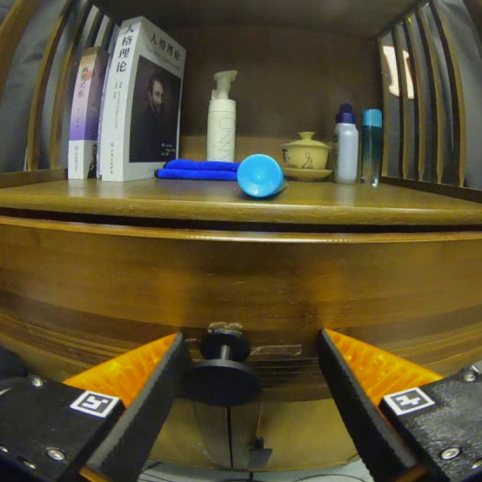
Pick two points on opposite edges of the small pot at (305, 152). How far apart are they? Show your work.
Actual size ≈ 7.1 cm
Edges: (282, 150), (329, 150)
Size in pixels = 329 − 282 = 47 px
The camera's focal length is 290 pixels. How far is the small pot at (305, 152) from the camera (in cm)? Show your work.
Distance = focal length × actual size ÷ size in pixels = 290 × 7.1 ÷ 47 = 43.8 cm
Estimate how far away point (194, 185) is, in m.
0.308
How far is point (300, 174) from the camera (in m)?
0.409
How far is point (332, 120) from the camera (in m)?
0.527
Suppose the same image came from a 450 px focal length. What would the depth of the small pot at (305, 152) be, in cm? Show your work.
Distance = focal length × actual size ÷ size in pixels = 450 × 7.1 ÷ 47 = 68.0 cm
